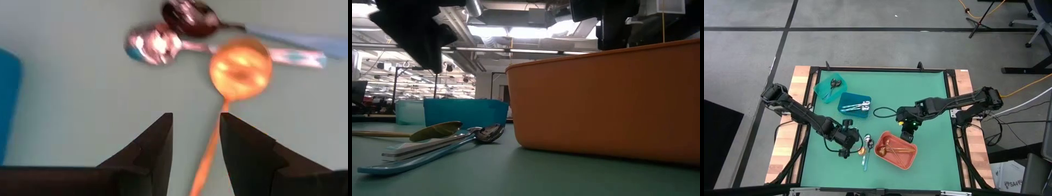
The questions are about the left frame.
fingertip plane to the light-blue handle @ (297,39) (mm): 108
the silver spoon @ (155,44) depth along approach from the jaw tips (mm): 105
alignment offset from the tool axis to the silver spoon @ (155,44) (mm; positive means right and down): (-28, -18)
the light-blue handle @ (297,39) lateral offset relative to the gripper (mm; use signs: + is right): +102
